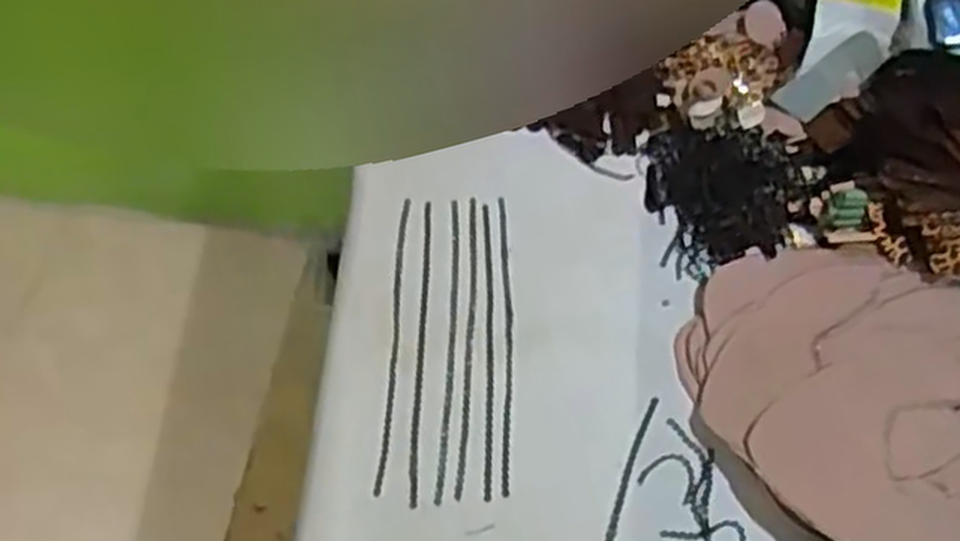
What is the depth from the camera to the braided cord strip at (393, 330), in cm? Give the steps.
Edge pixels: (406, 198), (380, 493)
True size parallel to the image plane ≈ 21.1 cm
Apparent size = √((406 − 380)² + (493 − 198)²) = 296 px
Focal length ≈ 980 px
Depth = focal length × true size ÷ apparent size = 980 × 21.1 ÷ 296 = 69.9 cm
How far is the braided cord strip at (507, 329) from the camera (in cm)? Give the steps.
Edge pixels: (505, 204), (509, 496)
True size parallel to the image plane ≈ 21.2 cm
Apparent size = √((509 − 505)² + (496 − 204)²) = 292 px
Depth = focal length × true size ÷ apparent size = 980 × 21.2 ÷ 292 = 71.2 cm
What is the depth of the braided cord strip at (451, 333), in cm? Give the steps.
Edge pixels: (457, 202), (441, 502)
True size parallel to the image plane ≈ 21.8 cm
Apparent size = √((457 − 441)² + (502 − 202)²) = 300 px
Depth = focal length × true size ÷ apparent size = 980 × 21.8 ÷ 300 = 71.2 cm
